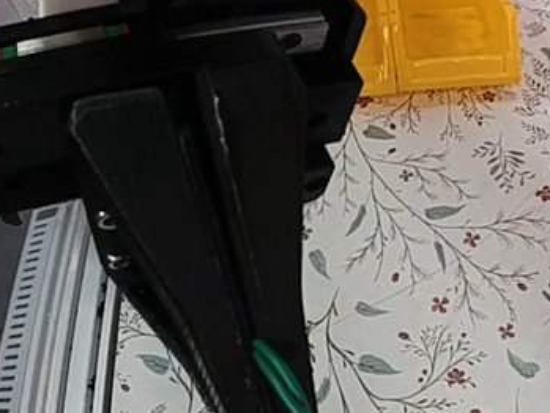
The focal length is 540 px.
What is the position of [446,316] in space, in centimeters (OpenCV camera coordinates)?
(12.6, 8.0, 37.5)

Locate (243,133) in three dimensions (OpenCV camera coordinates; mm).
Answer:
(-6, -14, 101)

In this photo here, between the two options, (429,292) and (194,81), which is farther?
(429,292)

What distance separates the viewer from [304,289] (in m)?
0.421

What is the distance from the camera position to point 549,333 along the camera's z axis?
342 mm

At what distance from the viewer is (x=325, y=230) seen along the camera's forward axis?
1.478ft

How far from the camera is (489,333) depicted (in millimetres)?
357

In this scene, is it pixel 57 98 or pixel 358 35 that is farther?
pixel 358 35

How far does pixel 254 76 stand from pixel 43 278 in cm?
46.9

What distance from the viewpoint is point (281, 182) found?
10.1 centimetres

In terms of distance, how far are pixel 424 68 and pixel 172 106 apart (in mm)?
424

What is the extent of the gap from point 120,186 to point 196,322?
28 mm

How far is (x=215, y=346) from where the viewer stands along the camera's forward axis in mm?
94

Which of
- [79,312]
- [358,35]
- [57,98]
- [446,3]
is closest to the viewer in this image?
[57,98]

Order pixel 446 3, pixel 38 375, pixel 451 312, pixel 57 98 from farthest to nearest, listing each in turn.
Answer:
pixel 446 3 → pixel 38 375 → pixel 451 312 → pixel 57 98

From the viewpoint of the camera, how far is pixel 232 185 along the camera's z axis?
0.099 metres

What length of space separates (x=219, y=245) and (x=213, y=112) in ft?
0.082

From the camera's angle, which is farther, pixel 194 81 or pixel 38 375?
pixel 38 375

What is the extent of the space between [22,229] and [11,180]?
0.492 meters

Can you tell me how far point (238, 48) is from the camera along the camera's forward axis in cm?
10.7

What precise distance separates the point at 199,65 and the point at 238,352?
0.055 meters

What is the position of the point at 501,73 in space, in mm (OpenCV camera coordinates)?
(212, -123, 461)

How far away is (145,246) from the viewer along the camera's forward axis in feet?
0.305
